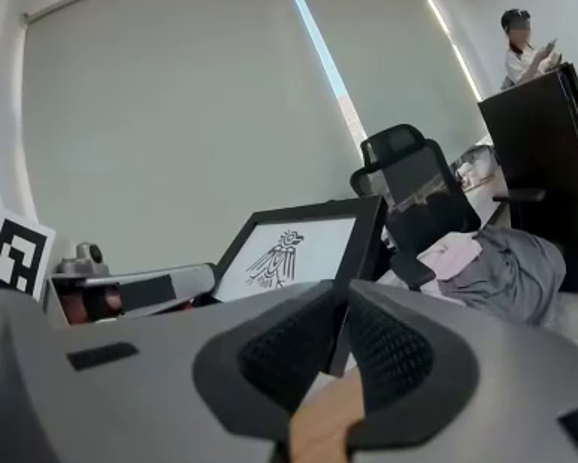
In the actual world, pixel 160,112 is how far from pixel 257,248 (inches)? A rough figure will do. 45 in
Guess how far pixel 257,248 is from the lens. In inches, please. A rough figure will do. 7 in
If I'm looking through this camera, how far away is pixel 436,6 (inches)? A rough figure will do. 52 in
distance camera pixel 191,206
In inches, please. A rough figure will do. 43 in
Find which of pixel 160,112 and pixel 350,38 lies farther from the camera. pixel 350,38
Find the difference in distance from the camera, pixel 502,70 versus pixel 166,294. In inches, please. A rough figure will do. 48 in
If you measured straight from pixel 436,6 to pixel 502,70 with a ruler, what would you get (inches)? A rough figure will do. 44 in
